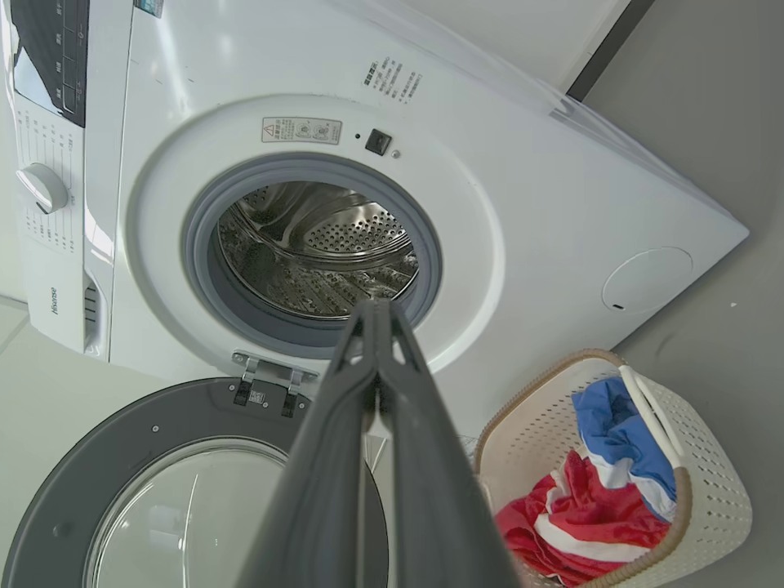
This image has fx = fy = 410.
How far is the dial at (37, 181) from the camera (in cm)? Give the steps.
True size ≈ 5.3 cm
Edge pixels: (29, 165), (53, 211)
Size in the image = √((53 − 29)² + (211 − 165)²) = 52 px
Depth = focal length × true size ÷ size in the image = 410 × 5.3 ÷ 52 = 41.8 cm
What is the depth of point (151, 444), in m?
0.538
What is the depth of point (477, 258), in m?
0.510
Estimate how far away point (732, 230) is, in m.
0.464
